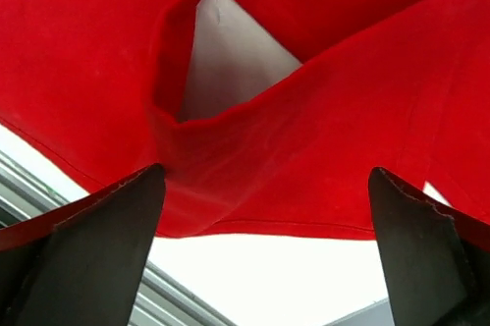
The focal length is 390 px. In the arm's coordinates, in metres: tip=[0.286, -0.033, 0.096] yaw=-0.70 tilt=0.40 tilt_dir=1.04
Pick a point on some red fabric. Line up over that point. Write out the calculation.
Red fabric: pixel (437, 14)
Where the gripper would land: (278, 111)
Gap right in the image ≈ 0.077 m
Gap up in the image ≈ 0.048 m
Image right, in the arm's axes = (cos(yaw), sin(yaw)) = (cos(-0.70), sin(-0.70)) = (0.765, -0.644)
Image up, in the arm's axes = (-sin(yaw), cos(yaw)) = (0.644, 0.765)
Move = gap right × image right + gap up × image up = 0.077 × (0.765, -0.644) + 0.048 × (0.644, 0.765) = (0.090, -0.013) m
New position = tip + move = (0.286, -0.033) + (0.090, -0.013) = (0.376, -0.046) m
Distance to move = √(0.090² + (-0.013)²) = 0.091 m
Lined up before moving (within 0.02 m)? 0.091 ≥ 0.02, so no
